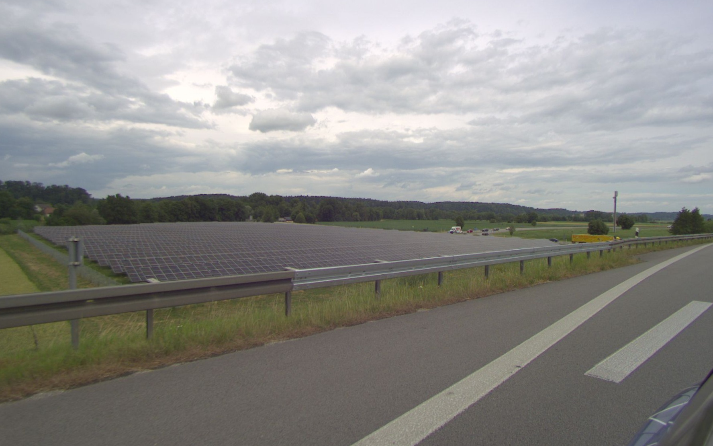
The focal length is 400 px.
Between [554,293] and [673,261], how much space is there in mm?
11045

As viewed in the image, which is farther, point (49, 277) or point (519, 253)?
point (49, 277)

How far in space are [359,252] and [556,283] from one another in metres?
66.7

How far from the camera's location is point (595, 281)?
33.9 ft

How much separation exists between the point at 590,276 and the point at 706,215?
85.4 meters

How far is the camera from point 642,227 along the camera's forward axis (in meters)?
23.1

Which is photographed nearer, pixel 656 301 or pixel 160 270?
pixel 656 301

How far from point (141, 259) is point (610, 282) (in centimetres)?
6147

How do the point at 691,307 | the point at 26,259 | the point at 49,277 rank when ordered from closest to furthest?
1. the point at 691,307
2. the point at 49,277
3. the point at 26,259

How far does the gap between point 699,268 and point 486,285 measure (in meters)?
9.94

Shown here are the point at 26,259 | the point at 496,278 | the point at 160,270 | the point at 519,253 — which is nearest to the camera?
the point at 496,278

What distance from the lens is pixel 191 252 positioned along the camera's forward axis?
71.8 meters

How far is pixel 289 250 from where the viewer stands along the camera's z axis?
76.3 m

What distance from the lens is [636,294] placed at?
334 inches

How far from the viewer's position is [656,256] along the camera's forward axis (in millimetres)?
18209

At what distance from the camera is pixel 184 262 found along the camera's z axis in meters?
61.0

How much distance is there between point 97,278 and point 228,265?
667 inches

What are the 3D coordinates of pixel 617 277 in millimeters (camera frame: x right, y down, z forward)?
(6946, 1406, 10937)

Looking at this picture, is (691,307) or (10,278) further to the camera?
(10,278)

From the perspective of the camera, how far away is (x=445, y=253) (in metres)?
8.83

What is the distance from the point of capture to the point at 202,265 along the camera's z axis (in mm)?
54736

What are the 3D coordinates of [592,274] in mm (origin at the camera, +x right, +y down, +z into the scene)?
(6596, 1386, 11439)

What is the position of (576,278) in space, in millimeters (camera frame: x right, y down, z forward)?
(5718, 1399, 10646)
